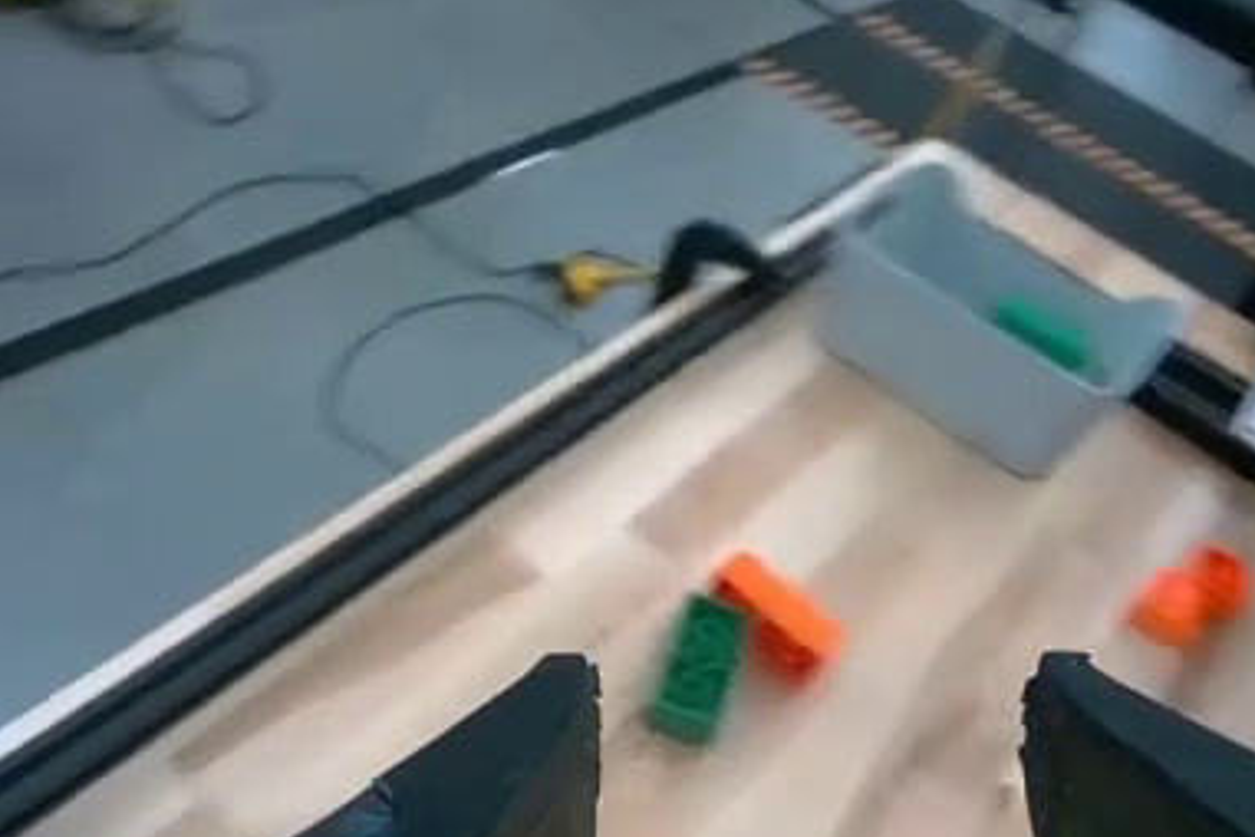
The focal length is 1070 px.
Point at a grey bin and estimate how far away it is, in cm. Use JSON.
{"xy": [960, 367], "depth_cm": 61.9}
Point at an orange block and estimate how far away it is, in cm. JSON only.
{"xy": [798, 634], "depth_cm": 48.3}
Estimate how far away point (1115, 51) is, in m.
3.311
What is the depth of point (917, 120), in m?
2.770
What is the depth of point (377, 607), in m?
0.474
